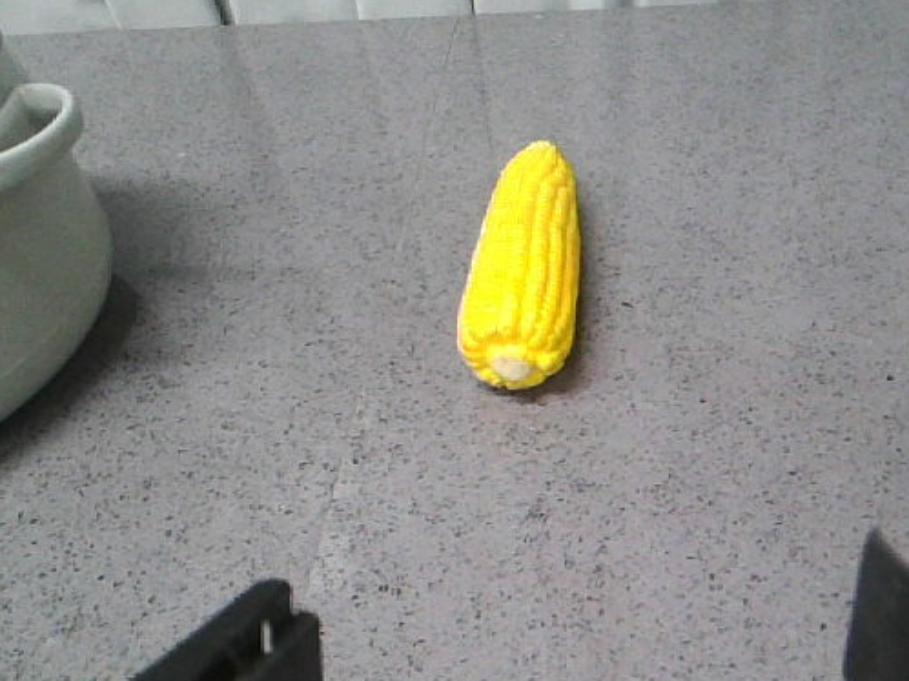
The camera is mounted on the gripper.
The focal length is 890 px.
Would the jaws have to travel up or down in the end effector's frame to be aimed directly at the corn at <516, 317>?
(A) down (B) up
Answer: A
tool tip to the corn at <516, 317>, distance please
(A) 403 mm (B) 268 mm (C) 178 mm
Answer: B
